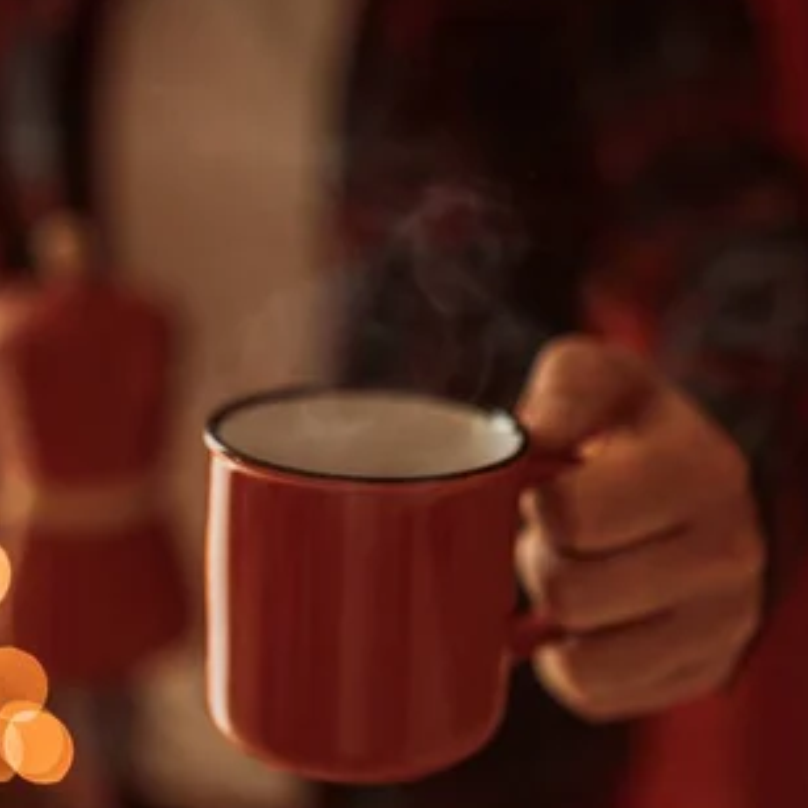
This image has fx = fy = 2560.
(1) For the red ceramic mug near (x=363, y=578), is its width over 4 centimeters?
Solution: yes
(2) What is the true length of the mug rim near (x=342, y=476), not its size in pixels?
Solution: ~8.2 centimeters
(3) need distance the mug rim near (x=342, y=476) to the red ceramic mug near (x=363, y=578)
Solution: ~2.7 centimeters
